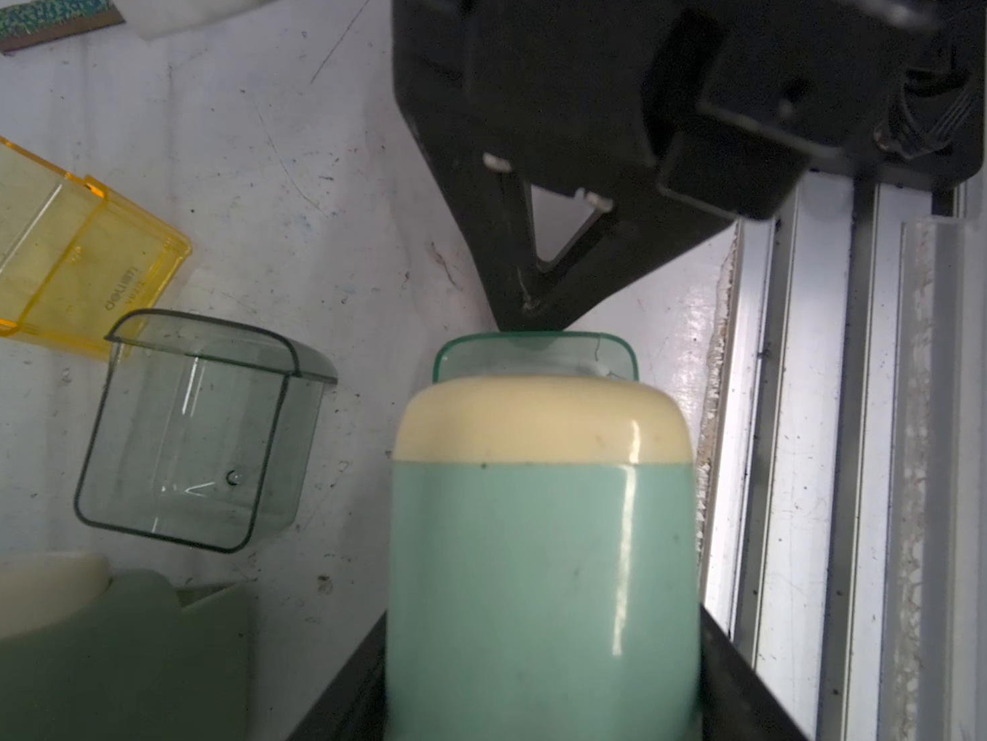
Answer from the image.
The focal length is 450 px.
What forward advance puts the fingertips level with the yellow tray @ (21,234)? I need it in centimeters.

9.5 centimeters

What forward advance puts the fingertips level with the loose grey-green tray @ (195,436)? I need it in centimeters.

5.8 centimeters

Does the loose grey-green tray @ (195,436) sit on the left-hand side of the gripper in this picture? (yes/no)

yes

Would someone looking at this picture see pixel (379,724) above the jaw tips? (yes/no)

no

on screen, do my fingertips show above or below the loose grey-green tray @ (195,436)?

below

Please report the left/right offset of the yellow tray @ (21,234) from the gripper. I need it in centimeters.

17.4 centimeters to the left

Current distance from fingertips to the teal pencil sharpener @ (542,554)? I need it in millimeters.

39 millimeters

